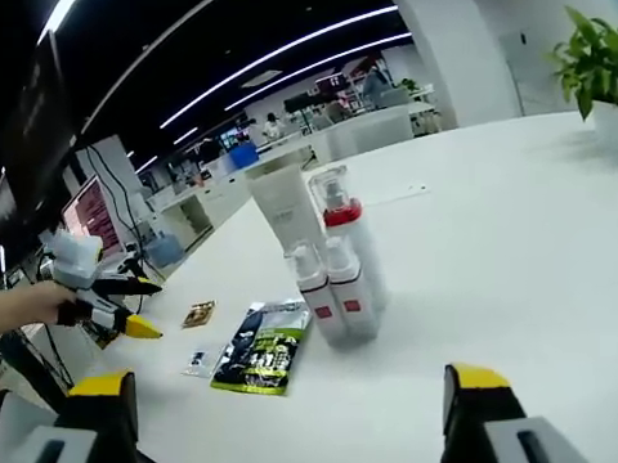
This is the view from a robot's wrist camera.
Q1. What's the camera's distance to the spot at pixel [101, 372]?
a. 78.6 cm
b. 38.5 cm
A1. b.

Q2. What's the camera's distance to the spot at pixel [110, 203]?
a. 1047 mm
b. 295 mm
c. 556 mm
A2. c.

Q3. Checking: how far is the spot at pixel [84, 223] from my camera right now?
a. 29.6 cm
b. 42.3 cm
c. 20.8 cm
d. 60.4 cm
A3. d.

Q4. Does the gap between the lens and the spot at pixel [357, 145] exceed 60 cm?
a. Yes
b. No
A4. a.

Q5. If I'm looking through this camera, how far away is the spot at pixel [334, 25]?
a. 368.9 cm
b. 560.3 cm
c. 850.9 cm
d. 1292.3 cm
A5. a.

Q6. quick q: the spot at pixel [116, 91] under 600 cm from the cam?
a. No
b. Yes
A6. b.

